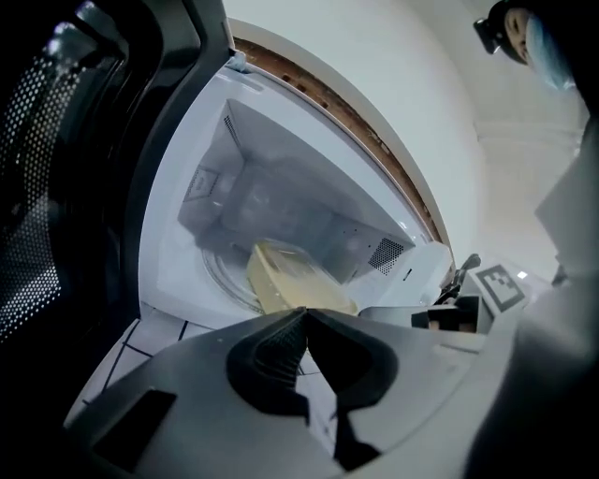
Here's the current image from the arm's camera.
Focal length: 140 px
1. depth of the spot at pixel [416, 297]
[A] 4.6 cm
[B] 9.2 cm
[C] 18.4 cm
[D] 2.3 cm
[C] 18.4 cm
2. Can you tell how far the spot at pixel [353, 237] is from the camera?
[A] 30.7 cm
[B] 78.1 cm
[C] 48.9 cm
[A] 30.7 cm
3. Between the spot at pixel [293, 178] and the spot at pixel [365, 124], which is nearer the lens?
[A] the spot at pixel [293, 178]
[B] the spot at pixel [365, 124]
[A] the spot at pixel [293, 178]
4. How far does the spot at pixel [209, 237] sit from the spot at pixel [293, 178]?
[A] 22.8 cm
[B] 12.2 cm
[A] 22.8 cm
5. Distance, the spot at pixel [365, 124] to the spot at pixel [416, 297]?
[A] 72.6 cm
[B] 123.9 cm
[A] 72.6 cm
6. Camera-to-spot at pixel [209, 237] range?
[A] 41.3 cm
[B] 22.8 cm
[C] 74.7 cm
[B] 22.8 cm
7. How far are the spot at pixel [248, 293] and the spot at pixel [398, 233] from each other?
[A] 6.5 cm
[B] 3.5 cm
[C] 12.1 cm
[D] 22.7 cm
[D] 22.7 cm
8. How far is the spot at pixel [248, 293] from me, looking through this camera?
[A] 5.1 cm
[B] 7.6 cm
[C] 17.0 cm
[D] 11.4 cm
[C] 17.0 cm
